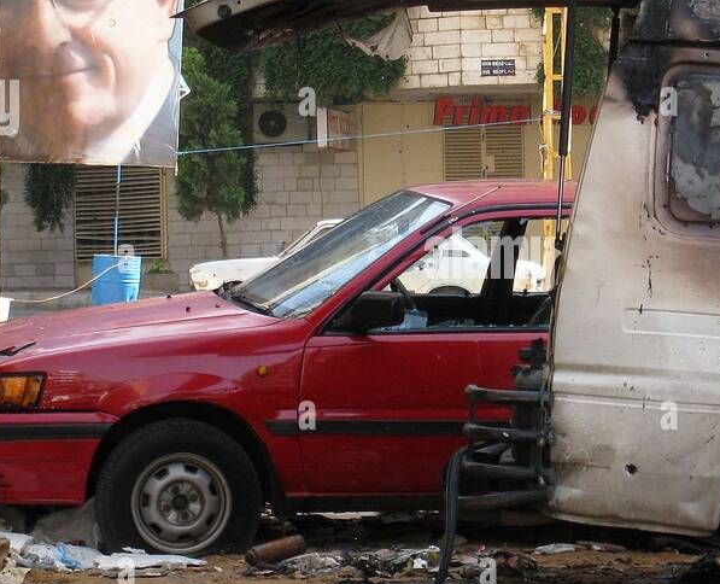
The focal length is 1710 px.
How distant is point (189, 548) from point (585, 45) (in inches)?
827

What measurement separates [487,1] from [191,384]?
2137 millimetres

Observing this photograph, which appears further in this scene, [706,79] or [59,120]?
[59,120]

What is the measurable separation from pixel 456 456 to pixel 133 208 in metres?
26.4

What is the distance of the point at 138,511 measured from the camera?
7.62 m

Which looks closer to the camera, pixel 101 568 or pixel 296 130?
pixel 101 568

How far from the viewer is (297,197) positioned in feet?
102

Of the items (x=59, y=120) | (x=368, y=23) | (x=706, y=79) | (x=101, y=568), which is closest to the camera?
(x=706, y=79)

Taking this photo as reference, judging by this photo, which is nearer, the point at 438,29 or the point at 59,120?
the point at 59,120

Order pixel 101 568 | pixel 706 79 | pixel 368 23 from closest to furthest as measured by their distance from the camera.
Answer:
pixel 706 79, pixel 101 568, pixel 368 23

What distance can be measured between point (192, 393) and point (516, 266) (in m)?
1.70

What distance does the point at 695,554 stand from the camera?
8.00 m

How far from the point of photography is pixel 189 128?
29.4m

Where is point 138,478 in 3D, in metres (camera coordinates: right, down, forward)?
(-0.97, 0.82, 7.61)

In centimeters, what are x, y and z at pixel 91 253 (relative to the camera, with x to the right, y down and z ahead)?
(-508, -72, 3287)

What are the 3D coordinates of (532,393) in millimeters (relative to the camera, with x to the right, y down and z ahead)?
(624, 369, 6149)

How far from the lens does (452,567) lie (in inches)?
295

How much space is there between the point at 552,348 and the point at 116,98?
18.7 m

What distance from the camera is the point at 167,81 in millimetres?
24161

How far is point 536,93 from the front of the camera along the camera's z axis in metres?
30.0

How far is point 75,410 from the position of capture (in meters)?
7.57

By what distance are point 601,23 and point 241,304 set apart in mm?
20138

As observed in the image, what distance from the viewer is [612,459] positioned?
5.92 m
